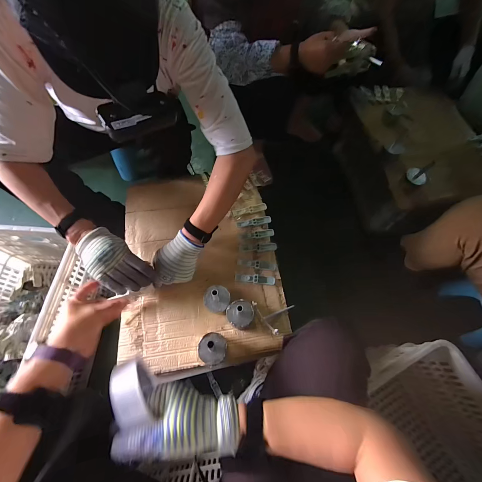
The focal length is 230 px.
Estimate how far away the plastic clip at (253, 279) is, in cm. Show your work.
Opposite edges: (235, 276), (275, 281)
Physical size ~ 10.5 cm
Size in pixels = sqrt((275 - 235)**2 + (281 - 276)**2) = 40 px
Depth = focal length * physical size / size in pixels = 230 * 10.5 / 40 = 60.4 cm
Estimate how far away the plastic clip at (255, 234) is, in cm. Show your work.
Opposite edges: (241, 236), (274, 232)
Physical size ~ 9.4 cm
Size in pixels = sqrt((274 - 241)**2 + (236 - 232)**2) = 33 px
Depth = focal length * physical size / size in pixels = 230 * 9.4 / 33 = 65.5 cm
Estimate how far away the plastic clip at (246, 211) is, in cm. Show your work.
Opposite edges: (232, 215), (266, 207)
Physical size ~ 10.7 cm
Size in pixels = sqrt((266 - 232)**2 + (215 - 207)**2) = 35 px
Depth = focal length * physical size / size in pixels = 230 * 10.7 / 35 = 70.3 cm
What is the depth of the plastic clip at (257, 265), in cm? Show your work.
Opposite edges: (238, 263), (277, 266)
Physical size ~ 10.6 cm
Size in pixels = sqrt((277 - 238)**2 + (266 - 263)**2) = 39 px
Depth = focal length * physical size / size in pixels = 230 * 10.6 / 39 = 62.5 cm
